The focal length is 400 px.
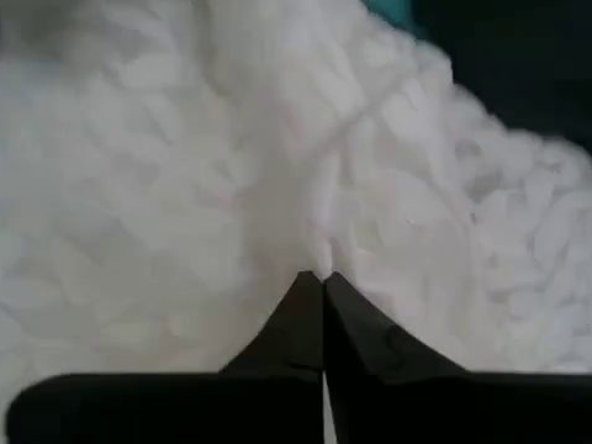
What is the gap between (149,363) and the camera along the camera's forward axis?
0.405 feet

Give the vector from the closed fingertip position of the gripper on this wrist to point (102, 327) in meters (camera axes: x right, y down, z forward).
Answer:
(-0.067, 0.015, 0.014)

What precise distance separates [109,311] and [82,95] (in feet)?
0.233

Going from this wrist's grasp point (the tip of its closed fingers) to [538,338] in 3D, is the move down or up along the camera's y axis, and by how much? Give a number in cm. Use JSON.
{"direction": "down", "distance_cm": 3.1}

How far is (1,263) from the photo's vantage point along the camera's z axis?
4.61 inches

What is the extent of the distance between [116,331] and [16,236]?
4.3 centimetres

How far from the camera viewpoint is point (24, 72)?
0.122 meters

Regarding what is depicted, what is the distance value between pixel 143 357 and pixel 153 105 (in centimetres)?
8.4

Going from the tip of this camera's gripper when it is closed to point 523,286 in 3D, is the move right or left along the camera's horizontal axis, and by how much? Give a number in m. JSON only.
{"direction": "right", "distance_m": 0.091}

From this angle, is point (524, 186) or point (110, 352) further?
point (524, 186)

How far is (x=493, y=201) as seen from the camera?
0.177 metres

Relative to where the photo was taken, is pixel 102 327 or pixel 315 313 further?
pixel 102 327

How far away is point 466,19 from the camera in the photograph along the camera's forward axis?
16.7 cm

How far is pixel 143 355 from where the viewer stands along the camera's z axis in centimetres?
12.4

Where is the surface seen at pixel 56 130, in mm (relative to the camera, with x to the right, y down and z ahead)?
(-77, -30, 125)

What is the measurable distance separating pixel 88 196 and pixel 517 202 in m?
0.175

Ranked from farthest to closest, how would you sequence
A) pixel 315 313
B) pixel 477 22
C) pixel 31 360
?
1. pixel 477 22
2. pixel 31 360
3. pixel 315 313

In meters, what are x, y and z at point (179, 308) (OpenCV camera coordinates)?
(-0.038, 0.029, 0.130)

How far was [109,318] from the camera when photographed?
0.407ft

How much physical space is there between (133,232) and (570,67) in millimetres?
175

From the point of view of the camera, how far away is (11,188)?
0.120 m

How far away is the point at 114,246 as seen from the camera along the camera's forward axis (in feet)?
0.411

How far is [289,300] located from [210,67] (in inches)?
3.85

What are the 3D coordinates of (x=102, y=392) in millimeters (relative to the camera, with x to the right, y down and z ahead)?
(-17, 15, 34)

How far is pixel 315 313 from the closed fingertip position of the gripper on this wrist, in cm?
3.1

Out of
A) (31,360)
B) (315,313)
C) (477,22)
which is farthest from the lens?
(477,22)

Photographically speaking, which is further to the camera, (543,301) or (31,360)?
(543,301)
